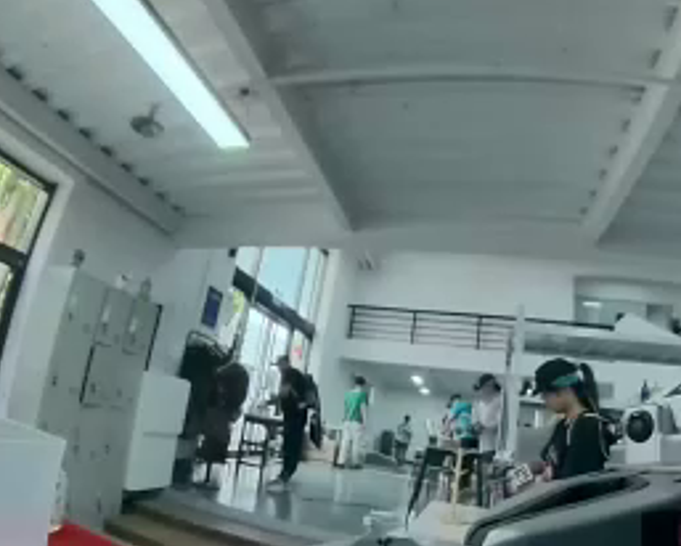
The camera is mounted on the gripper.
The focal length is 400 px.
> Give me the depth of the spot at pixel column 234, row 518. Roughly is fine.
~3.1 meters
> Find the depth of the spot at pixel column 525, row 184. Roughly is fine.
~2.8 meters
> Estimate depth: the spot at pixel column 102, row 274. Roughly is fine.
~3.4 meters
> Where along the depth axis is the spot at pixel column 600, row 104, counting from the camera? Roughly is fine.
~2.0 meters
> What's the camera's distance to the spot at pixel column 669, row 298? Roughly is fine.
~3.8 meters
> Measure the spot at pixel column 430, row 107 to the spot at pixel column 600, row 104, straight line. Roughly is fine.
~1.0 meters
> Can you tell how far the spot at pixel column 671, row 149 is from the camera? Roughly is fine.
~2.1 meters
